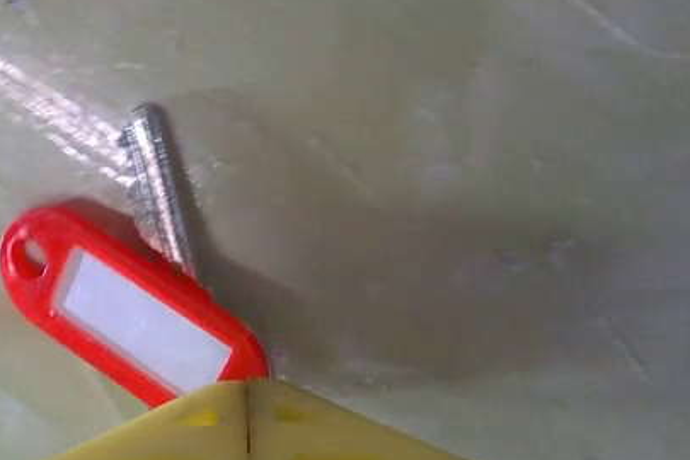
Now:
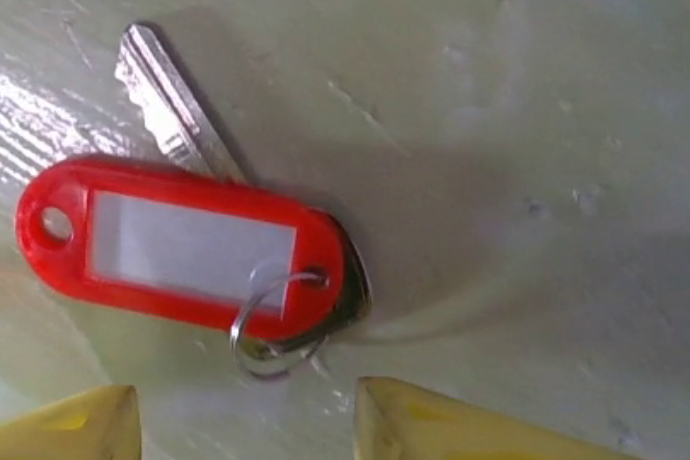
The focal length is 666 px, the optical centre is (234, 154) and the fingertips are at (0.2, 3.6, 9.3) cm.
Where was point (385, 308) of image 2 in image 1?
[366, 350]
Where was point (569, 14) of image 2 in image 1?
[540, 80]
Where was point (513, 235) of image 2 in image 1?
[489, 286]
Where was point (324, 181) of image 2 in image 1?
[307, 232]
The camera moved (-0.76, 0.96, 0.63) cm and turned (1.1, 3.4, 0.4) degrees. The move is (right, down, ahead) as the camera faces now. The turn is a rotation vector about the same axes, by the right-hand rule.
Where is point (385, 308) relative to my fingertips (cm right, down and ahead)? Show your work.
Match in image 1: (366, 350)
Lens distortion: small
With the camera's turn undone = (366, 350) rotated by (-1.1, -3.4, -0.4) degrees = (327, 361)
Parallax in x = 327 − 385 = -58 px
Pixels from centre = 327 − 234 = 93 px
Depth = (focal length × move right − pixels from centre × move ahead) / parallax = (666 × (-0.76) − 93 × 0.63) / (-58) = (-506.16 − 58.59) / (-58) = -564.75 / (-58) = 9.7 cm
Right of the camera = (x − centre x) × depth / focal length = (385 − 234) × 9.7 / 666 = 2.2 cm
Down from the camera = (y − centre y) × depth / focal length = (308 − 154) × 9.7 / 666 = 2.2 cm
Offset = (right, down, depth) − fingertips = (2.2, 2.2, 9.7) − (0.2, 3.6, 9.3) = (2.0, -1.4, 0.4) cm
Between the fingers? maybe
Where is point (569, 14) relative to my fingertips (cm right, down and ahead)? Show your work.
Match in image 1: (540, 80)
Lens distortion: small
With the camera's turn undone = (540, 80) rotated by (-1.1, -3.4, -0.4) degrees = (492, 93)
Parallax in y = 93 − 14 = 79 px
Pixels from centre = 93 − 154 = -61 px
Depth = (focal length × move down − pixels from centre × move ahead) / parallax = (666 × 0.96 − (-61) × 0.63) / 79 = (639.36 − (-38.43)) / 79 = 677.79 / 79 = 8.6 cm
Right of the camera = (x − centre x) × depth / focal length = (569 − 234) × 8.6 / 666 = 4.3 cm
Down from the camera = (y − centre y) × depth / focal length = (14 − 154) × 8.6 / 666 = -1.8 cm
Offset = (right, down, depth) − fingertips = (4.3, -1.8, 8.6) − (0.2, 3.6, 9.3) = (4.1, -5.4, -0.7) cm
Between the fingers? no
